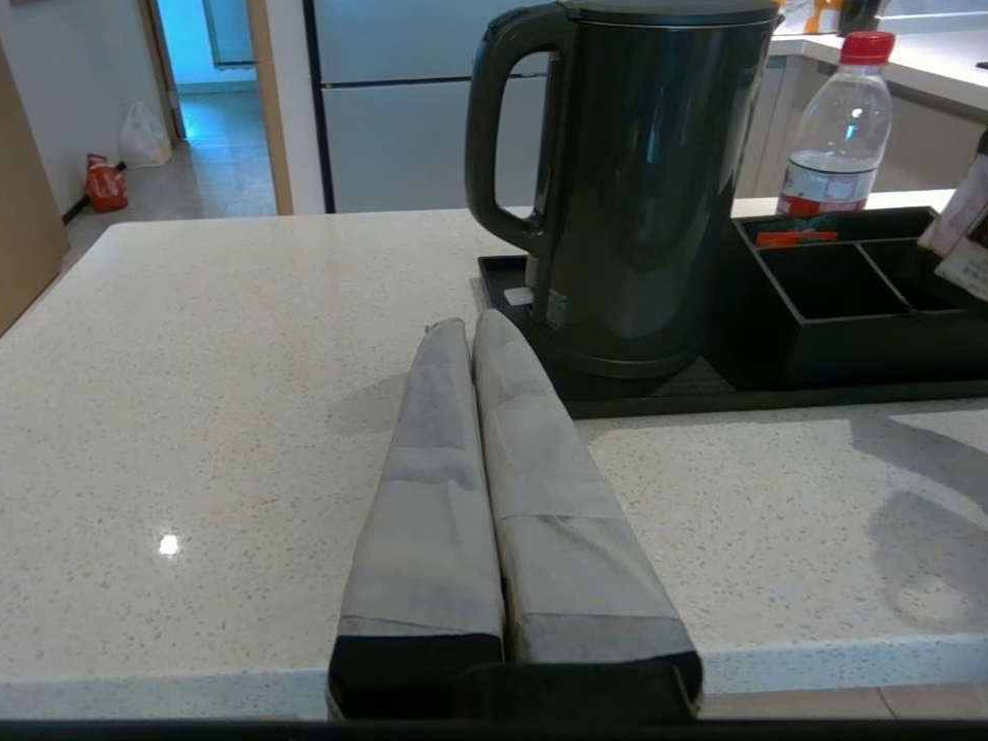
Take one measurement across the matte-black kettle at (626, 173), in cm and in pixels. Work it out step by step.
Actual size ≈ 18.4 cm
Endpoints: (466, 137), (733, 198)
Size in the image = sqrt((733 - 466)^2 + (198 - 137)^2) = 274 px
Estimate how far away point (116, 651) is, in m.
0.333
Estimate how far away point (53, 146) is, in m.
3.312
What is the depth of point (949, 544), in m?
0.372
